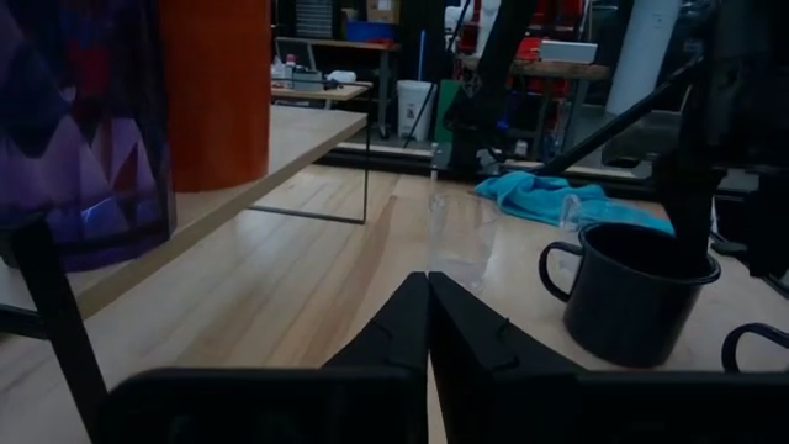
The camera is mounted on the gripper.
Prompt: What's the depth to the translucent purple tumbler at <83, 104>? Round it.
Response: Approximately 5 in

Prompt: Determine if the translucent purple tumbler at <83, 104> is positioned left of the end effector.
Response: Yep

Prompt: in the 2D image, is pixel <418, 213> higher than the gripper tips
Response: Yep

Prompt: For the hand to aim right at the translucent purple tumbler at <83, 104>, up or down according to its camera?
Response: Up

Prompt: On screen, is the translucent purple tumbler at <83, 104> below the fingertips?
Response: Nope

